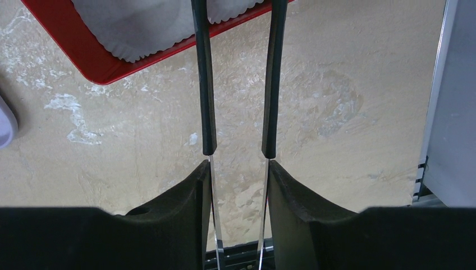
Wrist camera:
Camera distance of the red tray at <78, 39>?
16 centimetres from the camera.
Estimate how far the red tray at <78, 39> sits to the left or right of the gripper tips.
Roughly 11 centimetres to the left for the red tray at <78, 39>.
